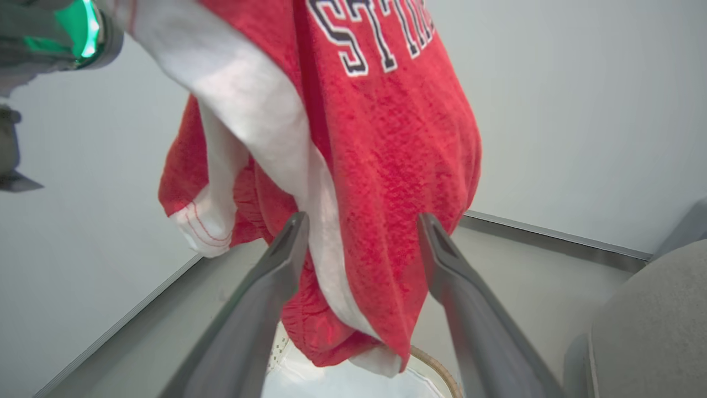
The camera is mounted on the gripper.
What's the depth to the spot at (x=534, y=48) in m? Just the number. 0.439
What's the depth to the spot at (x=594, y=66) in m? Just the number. 0.416
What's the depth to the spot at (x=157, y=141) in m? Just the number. 0.485
